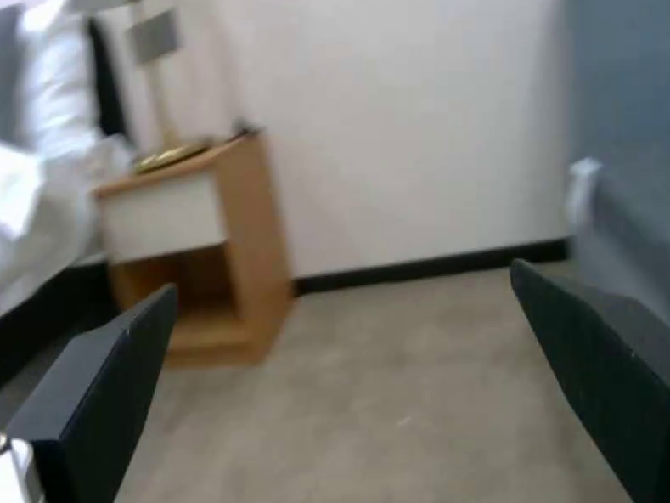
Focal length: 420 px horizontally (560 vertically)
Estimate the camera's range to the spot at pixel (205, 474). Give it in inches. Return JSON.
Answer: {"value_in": 33.3}
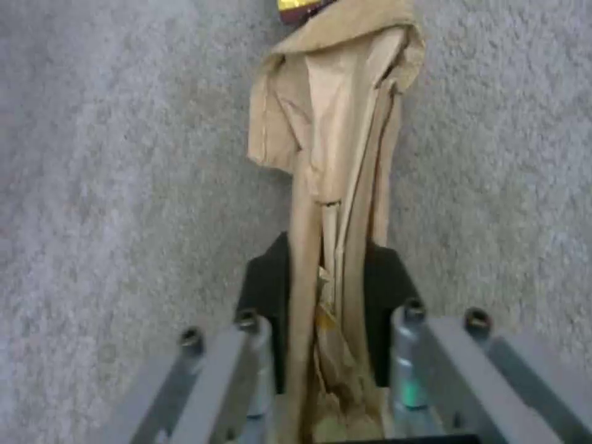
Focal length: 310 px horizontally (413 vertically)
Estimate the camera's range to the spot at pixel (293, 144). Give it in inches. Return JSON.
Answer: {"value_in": 5.3}
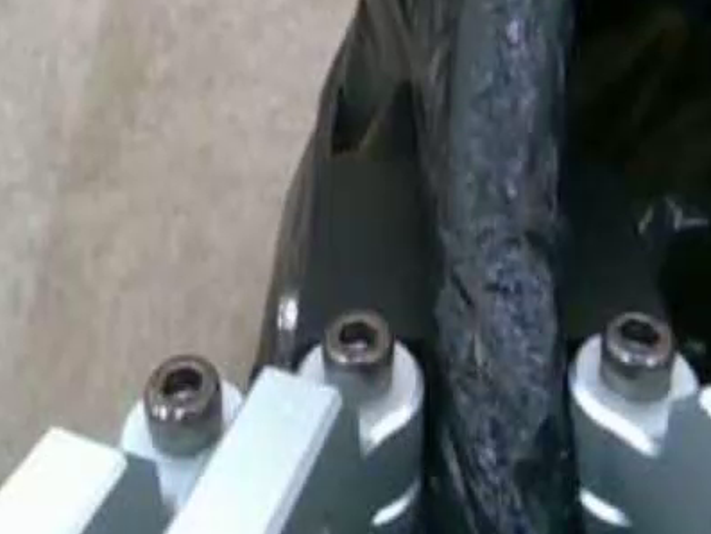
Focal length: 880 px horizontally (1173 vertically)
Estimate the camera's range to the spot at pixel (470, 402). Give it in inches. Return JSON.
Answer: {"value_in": 3.7}
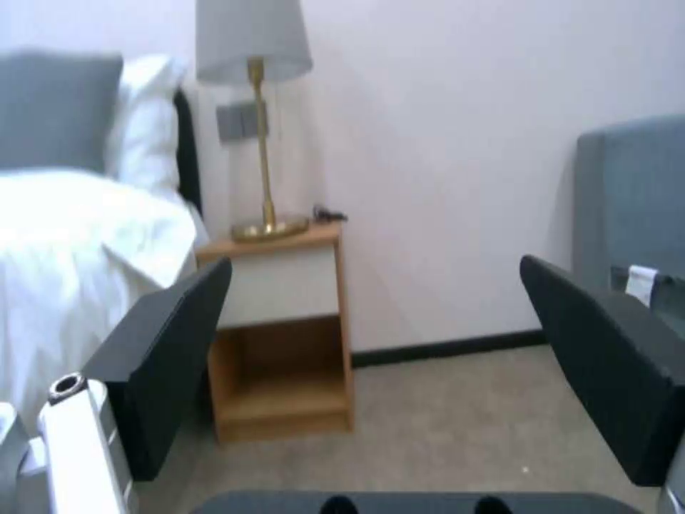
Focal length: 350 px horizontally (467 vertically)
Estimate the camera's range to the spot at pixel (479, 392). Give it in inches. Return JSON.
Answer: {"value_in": 43.0}
